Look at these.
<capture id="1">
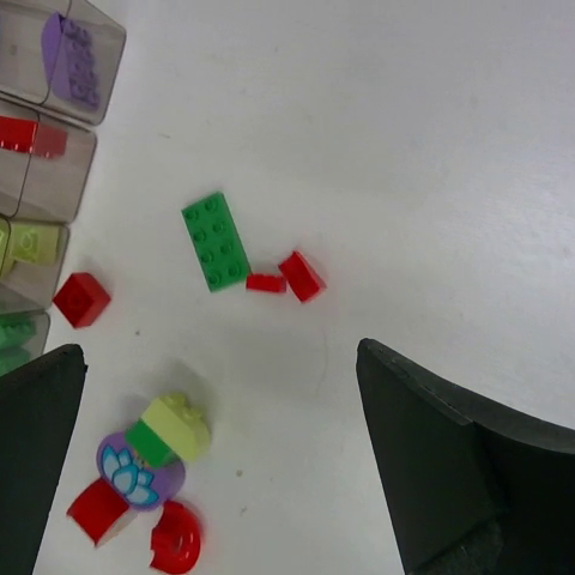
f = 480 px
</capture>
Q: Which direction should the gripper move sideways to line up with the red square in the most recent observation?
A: left
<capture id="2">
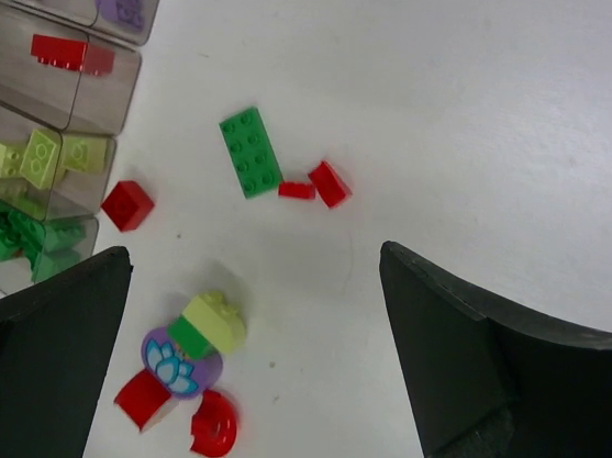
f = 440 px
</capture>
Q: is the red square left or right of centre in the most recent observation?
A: left
